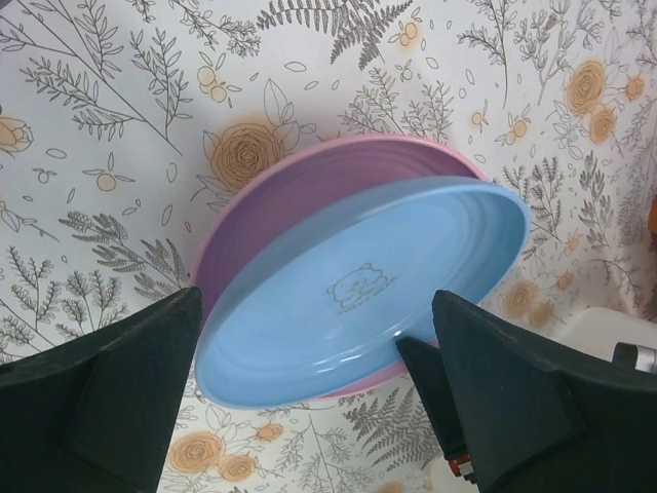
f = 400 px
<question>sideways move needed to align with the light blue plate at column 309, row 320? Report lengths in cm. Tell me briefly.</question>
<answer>Should be 0.5 centimeters to the left.</answer>
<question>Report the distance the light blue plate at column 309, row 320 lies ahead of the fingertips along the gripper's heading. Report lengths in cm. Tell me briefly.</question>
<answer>4.0 centimeters along the approach axis.</answer>
